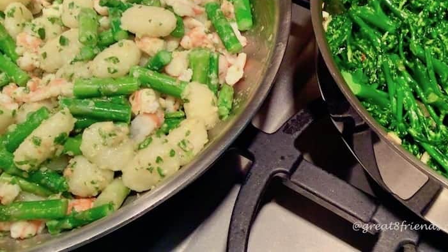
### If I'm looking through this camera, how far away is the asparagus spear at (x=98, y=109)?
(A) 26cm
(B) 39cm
B

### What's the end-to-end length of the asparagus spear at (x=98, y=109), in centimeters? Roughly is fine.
4cm

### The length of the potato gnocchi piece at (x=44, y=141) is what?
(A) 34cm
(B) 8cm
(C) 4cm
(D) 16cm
C

